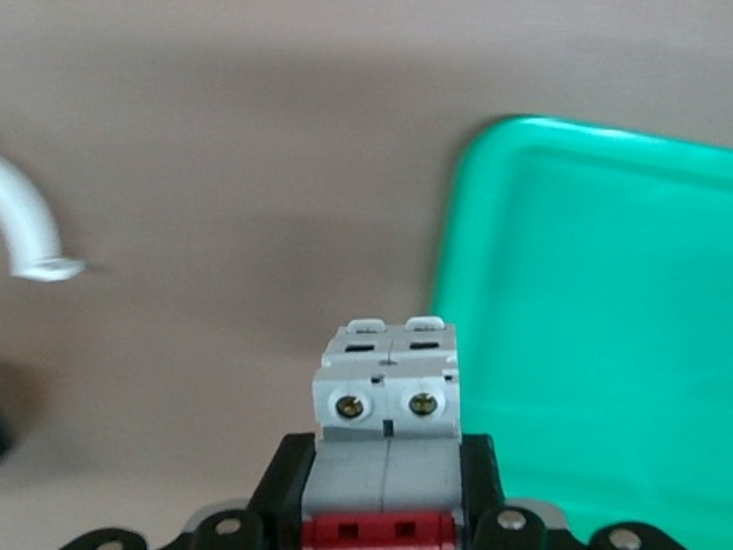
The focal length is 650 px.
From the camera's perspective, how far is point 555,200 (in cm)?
34.3

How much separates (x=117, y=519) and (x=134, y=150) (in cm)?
24.9

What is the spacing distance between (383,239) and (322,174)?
0.163 feet

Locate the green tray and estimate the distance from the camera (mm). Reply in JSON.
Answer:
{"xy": [692, 347], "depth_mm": 360}

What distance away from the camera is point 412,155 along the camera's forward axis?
346 millimetres

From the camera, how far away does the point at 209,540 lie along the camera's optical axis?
11.8 centimetres

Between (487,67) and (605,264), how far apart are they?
0.127 m

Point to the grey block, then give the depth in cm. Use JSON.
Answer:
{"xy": [395, 472], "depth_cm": 14.5}

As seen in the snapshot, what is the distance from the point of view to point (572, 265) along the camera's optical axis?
0.354 meters

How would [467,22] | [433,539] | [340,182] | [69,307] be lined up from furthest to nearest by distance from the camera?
[69,307] → [340,182] → [467,22] → [433,539]

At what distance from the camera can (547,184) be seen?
0.340 m

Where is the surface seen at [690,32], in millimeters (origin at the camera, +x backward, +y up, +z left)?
(-305, 123, -164)

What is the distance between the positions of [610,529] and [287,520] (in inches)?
2.44

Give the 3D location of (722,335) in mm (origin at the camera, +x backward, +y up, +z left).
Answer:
(-355, -36, -205)

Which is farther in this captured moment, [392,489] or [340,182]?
[340,182]

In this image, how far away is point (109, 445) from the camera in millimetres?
434

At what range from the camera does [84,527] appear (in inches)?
18.05

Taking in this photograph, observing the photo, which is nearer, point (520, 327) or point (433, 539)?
point (433, 539)

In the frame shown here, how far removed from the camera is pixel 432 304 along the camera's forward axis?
36.9 cm
